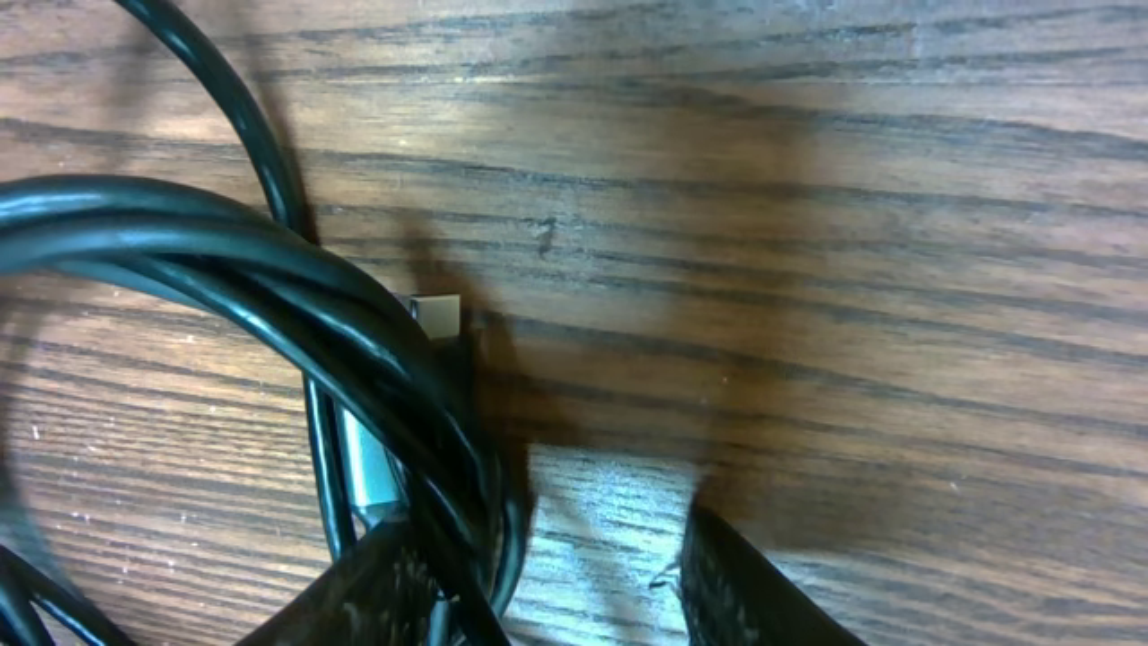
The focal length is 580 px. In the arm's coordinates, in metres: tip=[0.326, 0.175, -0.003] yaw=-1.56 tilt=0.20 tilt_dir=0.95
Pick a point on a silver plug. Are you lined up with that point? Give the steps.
Silver plug: at (368, 474)
Where the gripper would land: (573, 512)
Gap right in the picture ≈ -0.032 m
Gap up in the picture ≈ 0.010 m
Picture right, in the arm's axes = (cos(yaw), sin(yaw)) = (cos(-1.56), sin(-1.56)) = (0.011, -1.000)
Picture up, in the arm's axes = (-sin(yaw), cos(yaw)) = (1.000, 0.011)
Move = gap right · picture right + gap up · picture up = -0.032 · (0.011, -1.000) + 0.010 · (1.000, 0.011) = (0.010, 0.032) m
Goal = tip + move = (0.326, 0.175) + (0.010, 0.032) = (0.336, 0.207) m
Distance to move = √(0.010² + 0.032²) = 0.034 m
Lined up (within 0.02 m)? 0.034 ≥ 0.02, so no
